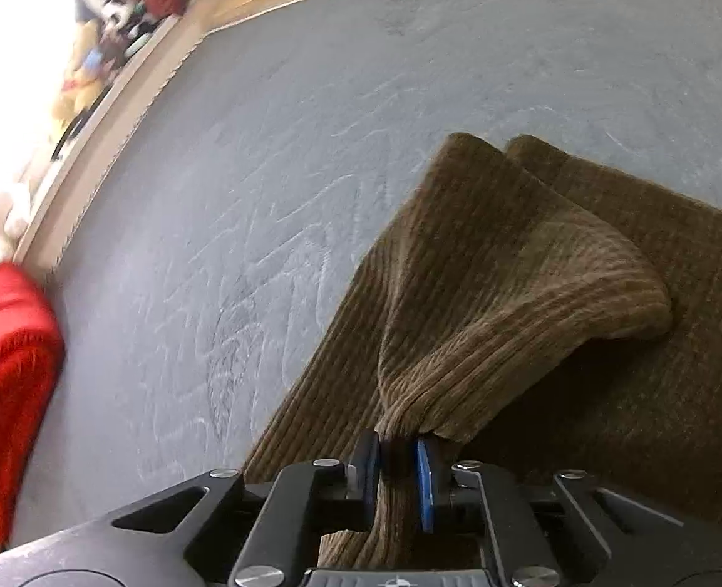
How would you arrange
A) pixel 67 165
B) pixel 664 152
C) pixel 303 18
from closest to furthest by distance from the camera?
1. pixel 664 152
2. pixel 303 18
3. pixel 67 165

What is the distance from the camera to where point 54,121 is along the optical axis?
1286mm

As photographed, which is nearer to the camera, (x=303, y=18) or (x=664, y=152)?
(x=664, y=152)

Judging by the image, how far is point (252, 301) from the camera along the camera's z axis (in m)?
0.44

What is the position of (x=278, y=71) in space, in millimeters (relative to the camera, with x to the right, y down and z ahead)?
(-134, -353, 683)

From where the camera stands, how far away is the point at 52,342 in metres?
0.82

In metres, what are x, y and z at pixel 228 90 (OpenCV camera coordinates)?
(-0.254, -0.384, 0.809)

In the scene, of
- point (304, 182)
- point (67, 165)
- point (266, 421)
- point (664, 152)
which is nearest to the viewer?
point (664, 152)

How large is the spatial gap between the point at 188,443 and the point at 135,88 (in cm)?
120.5

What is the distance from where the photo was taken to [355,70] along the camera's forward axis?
20.47 inches

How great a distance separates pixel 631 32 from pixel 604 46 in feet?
0.09

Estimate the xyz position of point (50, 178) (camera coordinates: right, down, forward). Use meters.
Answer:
(-1.000, -0.384, 1.244)

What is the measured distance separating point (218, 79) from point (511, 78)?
2.411 feet

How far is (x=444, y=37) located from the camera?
439 millimetres

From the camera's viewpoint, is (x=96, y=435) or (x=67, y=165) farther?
(x=67, y=165)

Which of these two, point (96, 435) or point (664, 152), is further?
point (96, 435)

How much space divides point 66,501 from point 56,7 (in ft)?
5.53

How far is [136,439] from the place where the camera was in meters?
0.50

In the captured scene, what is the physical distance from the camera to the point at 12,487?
2.591ft

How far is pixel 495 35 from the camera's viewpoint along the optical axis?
39.1 cm

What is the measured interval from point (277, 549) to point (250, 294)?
402 mm

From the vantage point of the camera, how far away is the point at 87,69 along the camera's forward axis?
1.21 meters

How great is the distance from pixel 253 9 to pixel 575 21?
90.1 cm
